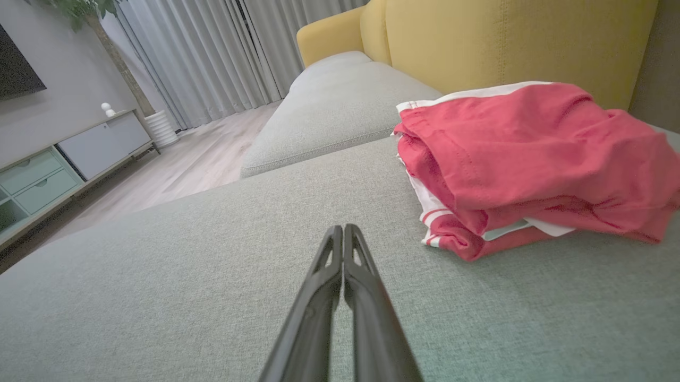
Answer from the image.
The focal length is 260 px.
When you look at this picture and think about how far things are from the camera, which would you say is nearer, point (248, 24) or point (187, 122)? point (248, 24)
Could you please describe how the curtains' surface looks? The curtains are plain grey and hang in vertical folds.
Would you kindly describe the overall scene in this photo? The view looks across a grey sofa seat with a yellow back, with a folded pile of red and white fabric resting on the right. Beyond it are a light wood-look floor, a low cabinet along the wall, a plant in a white pot and grey curtains. Two dark gripper fingers reach in from the bottom of the frame.
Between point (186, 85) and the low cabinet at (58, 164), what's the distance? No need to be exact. about 2.0 m
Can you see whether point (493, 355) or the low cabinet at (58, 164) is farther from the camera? the low cabinet at (58, 164)
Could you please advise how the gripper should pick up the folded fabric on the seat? Gently pinch through all the layers of the pile and lift slowly so that it doesn't unfold.
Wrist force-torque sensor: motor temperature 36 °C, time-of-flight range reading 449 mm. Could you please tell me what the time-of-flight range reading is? It is 449 mm.
